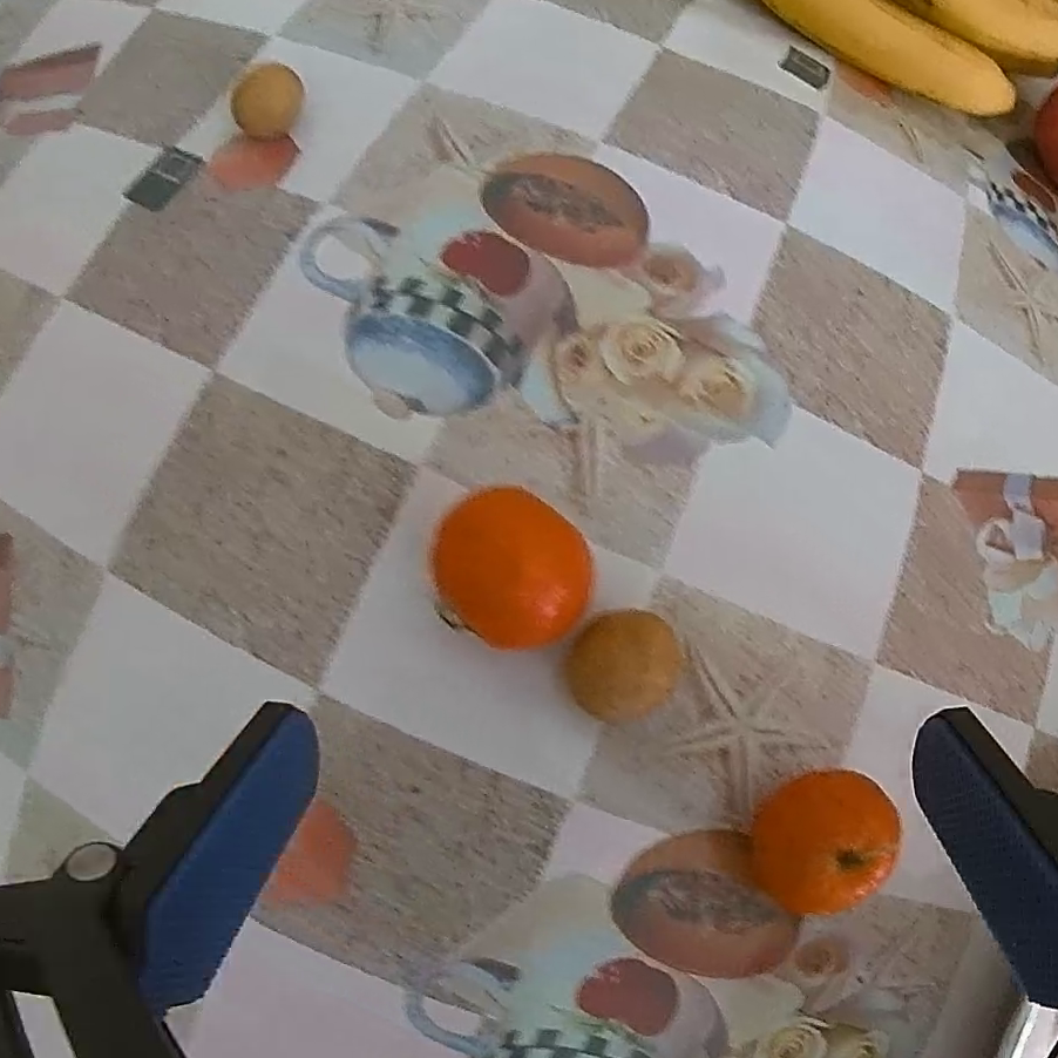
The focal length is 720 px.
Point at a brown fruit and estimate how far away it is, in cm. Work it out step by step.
Location: (626, 658)
Opposite edges: (581, 707), (665, 623)
Size in the image = √((665 - 581)² + (707 - 623)²) = 119 px
Physical size ≈ 2.6 cm
Distance from the camera = focal length × physical size / size in the image = 720 × 2.6 / 119 = 15.7 cm
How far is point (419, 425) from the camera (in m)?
0.18
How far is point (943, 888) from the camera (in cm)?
16.9
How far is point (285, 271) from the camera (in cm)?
18.2
